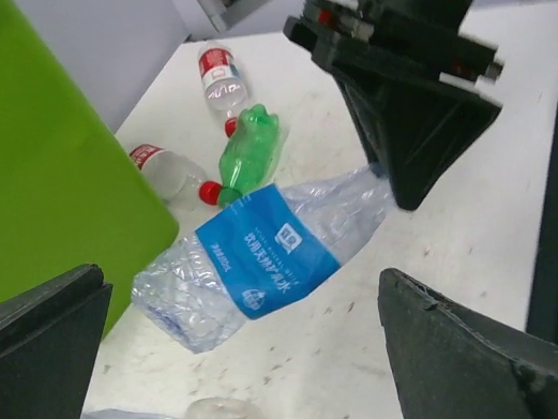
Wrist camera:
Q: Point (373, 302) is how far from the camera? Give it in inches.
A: Around 18.6 inches.
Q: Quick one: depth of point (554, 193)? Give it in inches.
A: Around 18.9 inches.
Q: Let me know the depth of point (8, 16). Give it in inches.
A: Around 15.3 inches.
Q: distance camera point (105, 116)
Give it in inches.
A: Around 33.3 inches.
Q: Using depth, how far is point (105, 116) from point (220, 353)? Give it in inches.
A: Around 21.4 inches.
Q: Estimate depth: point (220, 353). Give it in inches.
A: Around 19.6 inches.
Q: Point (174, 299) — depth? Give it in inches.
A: Around 11.8 inches.
